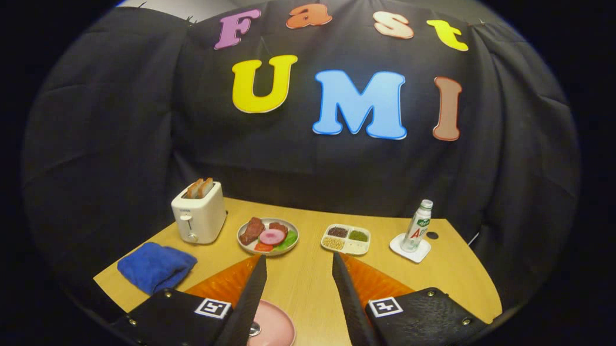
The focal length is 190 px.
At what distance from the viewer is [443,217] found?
71.1 centimetres

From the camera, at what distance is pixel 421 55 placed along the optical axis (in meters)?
0.49

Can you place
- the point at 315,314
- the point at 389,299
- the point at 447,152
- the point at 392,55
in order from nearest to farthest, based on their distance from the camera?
the point at 389,299
the point at 315,314
the point at 392,55
the point at 447,152

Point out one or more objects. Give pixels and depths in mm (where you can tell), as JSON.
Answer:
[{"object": "wooden table", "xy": [306, 290], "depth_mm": 370}, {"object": "pink plate", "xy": [275, 333]}, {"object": "white toaster", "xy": [198, 213], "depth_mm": 443}, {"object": "divided snack tray", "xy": [346, 240], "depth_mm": 569}, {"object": "bottle", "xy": [416, 226], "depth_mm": 481}, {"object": "blue cloth", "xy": [156, 267]}]

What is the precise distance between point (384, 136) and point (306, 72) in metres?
0.39

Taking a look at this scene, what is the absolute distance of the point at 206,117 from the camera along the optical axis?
2.363 feet

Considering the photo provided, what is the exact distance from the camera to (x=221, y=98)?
26.77 inches

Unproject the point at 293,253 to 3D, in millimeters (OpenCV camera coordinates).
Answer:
(-40, 271, 512)

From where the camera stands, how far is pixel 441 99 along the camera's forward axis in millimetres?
538

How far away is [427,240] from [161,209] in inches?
46.41

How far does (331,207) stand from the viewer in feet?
2.58

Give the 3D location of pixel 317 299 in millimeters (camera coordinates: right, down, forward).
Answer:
(26, 335, 340)

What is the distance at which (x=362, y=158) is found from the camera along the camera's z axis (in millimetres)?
685

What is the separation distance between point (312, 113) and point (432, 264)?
0.72 m

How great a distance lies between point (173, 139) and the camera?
796mm

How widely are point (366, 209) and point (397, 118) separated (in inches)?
17.39

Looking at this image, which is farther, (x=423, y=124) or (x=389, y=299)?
(x=423, y=124)

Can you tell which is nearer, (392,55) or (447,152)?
(392,55)
